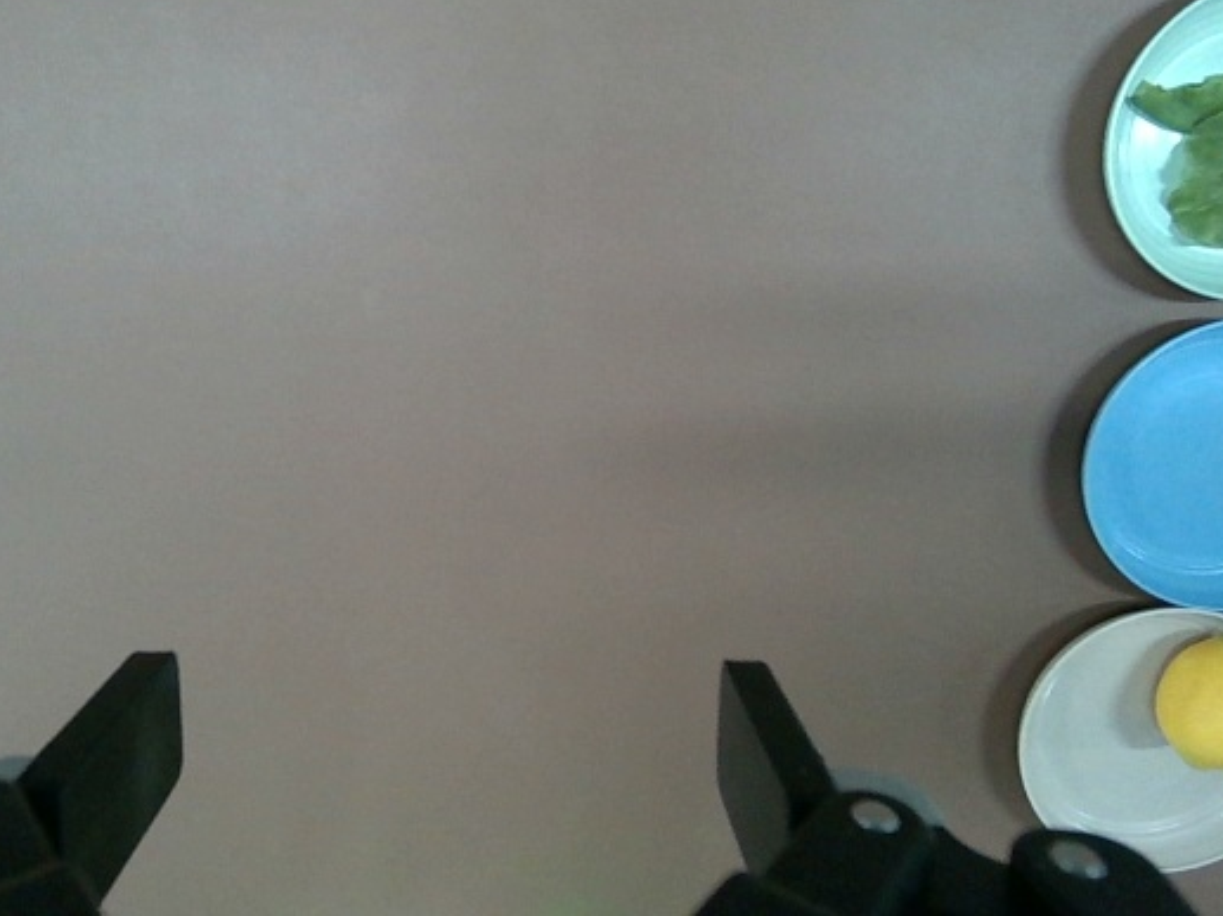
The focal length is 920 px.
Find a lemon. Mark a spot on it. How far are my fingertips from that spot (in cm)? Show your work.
Where the fingertips would meet: pixel (451, 705), depth: about 16.4 cm
Lemon: pixel (1207, 685), depth: about 59.9 cm
Forward = object depth - fingertip depth = 59.9 - 16.4 = 43.5 cm
Right of the fingertips: about 47.1 cm
Down from the fingertips: about 15.3 cm
Straight-line distance = sqrt(forward^2 + right^2 + down^2) = sqrt(43.5^2 + 47.1^2 + 15.3^2) = 65.9 cm
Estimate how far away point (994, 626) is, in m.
0.637
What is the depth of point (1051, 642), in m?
0.638
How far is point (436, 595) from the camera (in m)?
0.642
